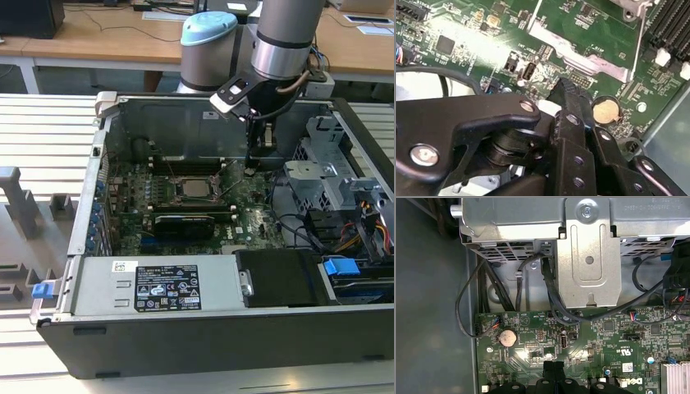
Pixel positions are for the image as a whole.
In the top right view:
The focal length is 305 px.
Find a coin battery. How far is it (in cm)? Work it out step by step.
Position in the image: (606, 109)
Endpoints: (601, 96), (611, 123)
Size in pixels = sqrt((611 - 601)^2 + (123 - 96)^2) = 29 px
True size ≈ 2.2 cm
Distance = focal length * true size / size in pixels = 305 * 2.2 / 29 = 23.1 cm
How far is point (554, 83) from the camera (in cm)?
22.0
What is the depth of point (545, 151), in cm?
11.7
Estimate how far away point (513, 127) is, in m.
0.109
